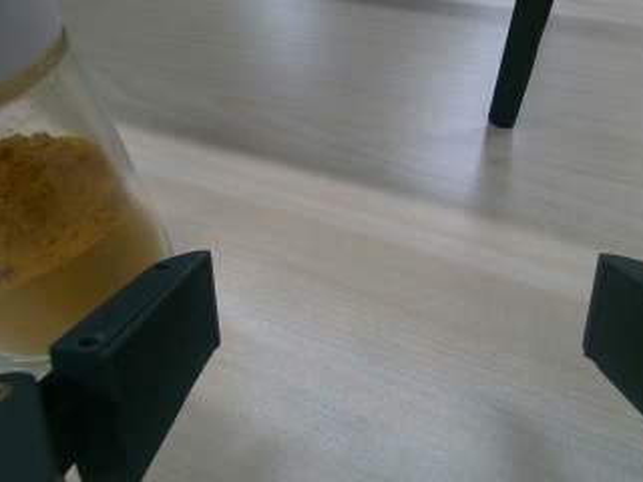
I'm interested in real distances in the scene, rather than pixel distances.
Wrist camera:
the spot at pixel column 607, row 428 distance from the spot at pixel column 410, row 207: 12 centimetres
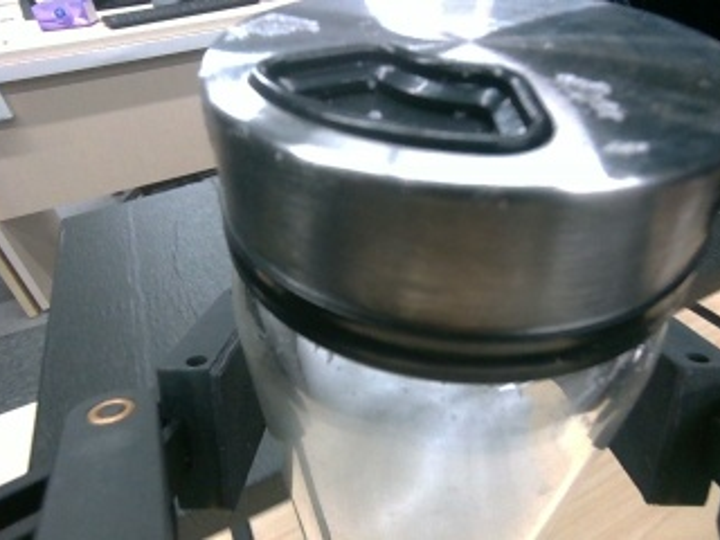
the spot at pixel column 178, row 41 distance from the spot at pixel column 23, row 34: 49 centimetres
